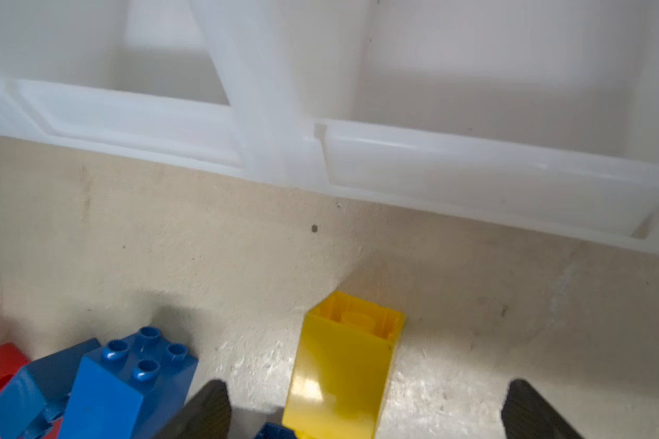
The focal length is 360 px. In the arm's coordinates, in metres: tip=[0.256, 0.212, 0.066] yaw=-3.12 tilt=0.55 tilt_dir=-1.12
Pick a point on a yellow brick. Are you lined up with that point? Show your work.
Yellow brick: pixel (343, 372)
Where the gripper would land: (381, 367)
Error right in the picture ≈ -0.013 m
Error up in the picture ≈ -0.003 m
Picture right, in the arm's axes = (cos(yaw), sin(yaw)) = (cos(-3.12), sin(-3.12)) = (-1.000, -0.022)
Picture up, in the arm's axes = (-sin(yaw), cos(yaw)) = (0.022, -1.000)
Move = error right × picture right + error up × picture up = -0.013 × (-1.000, -0.022) + (-0.003) × (0.022, -1.000) = (0.013, 0.003) m
New position = tip + move = (0.256, 0.212) + (0.013, 0.003) = (0.269, 0.215) m
Length of the move = √(0.013² + 0.003²) = 0.013 m
Lined up (within 0.02 m)? 0.013 < 0.02, so yes
